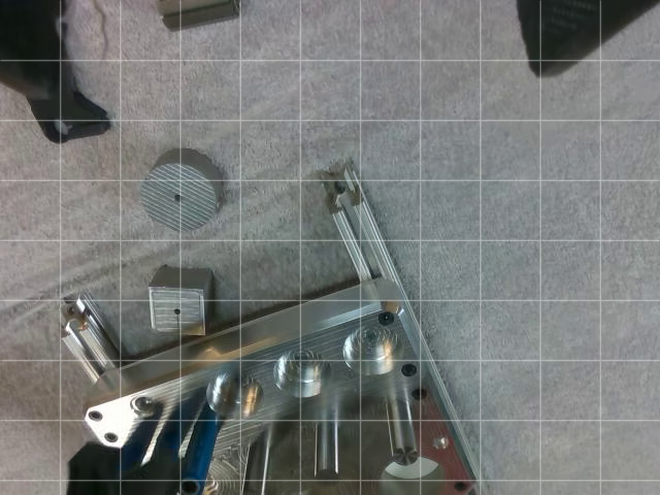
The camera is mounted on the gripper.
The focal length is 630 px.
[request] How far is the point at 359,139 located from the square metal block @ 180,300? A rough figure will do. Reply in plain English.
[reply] The straight-line distance between the point at 359,139 and the square metal block @ 180,300 is 17 cm.
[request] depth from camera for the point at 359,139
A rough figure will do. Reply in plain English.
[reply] The distance from the camera to the point at 359,139 comes out to 42 cm.
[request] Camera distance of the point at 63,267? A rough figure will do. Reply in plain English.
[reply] From the look of it, the point at 63,267 is 47 cm from the camera.
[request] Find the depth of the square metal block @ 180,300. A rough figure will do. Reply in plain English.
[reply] The z-distance from the camera to the square metal block @ 180,300 is 44 cm.
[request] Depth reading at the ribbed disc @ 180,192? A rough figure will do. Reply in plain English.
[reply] The picture puts the ribbed disc @ 180,192 at a depth of 41 cm.
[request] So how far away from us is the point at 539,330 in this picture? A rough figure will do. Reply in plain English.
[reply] The picture puts the point at 539,330 at a depth of 48 cm.
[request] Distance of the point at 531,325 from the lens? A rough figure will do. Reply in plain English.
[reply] Looking through the camera, the point at 531,325 is about 48 cm away.
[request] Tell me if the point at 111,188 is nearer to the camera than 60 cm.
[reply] yes
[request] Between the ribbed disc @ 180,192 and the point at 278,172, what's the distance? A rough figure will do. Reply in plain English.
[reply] Straight-line distance, the ribbed disc @ 180,192 to the point at 278,172: 7 cm.
